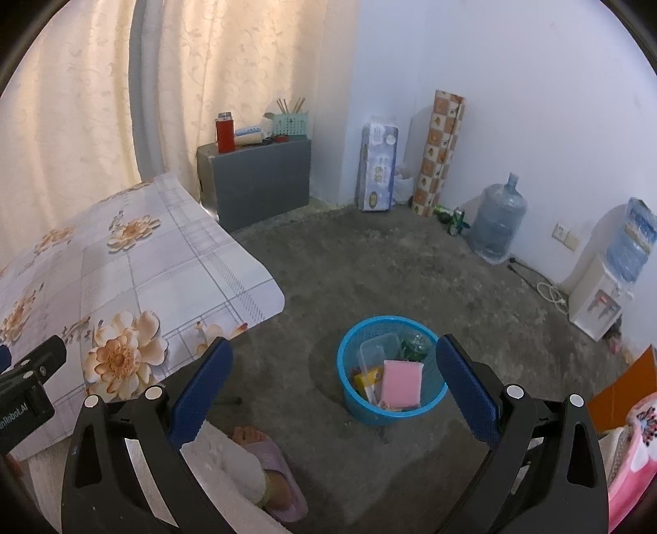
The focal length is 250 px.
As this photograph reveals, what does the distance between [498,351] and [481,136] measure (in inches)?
44.81

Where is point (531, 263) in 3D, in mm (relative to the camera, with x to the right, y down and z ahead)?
(1176, -40, 1187)

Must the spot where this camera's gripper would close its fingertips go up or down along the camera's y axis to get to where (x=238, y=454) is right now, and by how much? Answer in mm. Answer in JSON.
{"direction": "down", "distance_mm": 242}

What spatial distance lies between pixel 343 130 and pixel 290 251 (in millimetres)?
705

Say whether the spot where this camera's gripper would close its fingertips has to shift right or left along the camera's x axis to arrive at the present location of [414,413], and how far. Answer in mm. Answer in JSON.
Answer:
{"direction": "right", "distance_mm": 146}

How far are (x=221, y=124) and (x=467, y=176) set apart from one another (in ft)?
4.398

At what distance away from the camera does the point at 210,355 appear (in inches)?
3.40

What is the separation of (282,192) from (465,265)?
3.292ft

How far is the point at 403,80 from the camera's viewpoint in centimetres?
117.0

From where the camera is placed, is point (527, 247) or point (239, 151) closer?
point (239, 151)

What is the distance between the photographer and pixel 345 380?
450 millimetres

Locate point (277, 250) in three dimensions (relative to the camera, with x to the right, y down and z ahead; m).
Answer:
(-0.258, -0.086, 1.082)

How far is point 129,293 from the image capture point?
0.230 metres

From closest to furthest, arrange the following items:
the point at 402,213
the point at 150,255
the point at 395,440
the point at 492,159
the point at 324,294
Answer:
the point at 150,255 < the point at 395,440 < the point at 324,294 < the point at 492,159 < the point at 402,213

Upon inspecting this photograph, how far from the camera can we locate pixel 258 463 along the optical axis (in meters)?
0.326

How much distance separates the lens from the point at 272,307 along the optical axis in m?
0.259

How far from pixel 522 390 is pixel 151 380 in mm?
262

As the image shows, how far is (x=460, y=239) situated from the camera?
1.323 meters

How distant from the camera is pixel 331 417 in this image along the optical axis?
1.880ft

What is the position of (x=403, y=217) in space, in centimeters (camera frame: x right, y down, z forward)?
(39.5, -31.5, 144.2)

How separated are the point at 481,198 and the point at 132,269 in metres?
1.589

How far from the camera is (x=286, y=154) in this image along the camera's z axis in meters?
1.130

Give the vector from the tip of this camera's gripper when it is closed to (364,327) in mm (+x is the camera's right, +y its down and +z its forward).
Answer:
(63, 94, 431)

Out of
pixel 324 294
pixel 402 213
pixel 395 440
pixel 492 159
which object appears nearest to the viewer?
pixel 395 440

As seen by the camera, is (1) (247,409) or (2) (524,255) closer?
(1) (247,409)

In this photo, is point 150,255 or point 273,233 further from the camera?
point 273,233

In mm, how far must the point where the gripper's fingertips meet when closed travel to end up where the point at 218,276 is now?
198
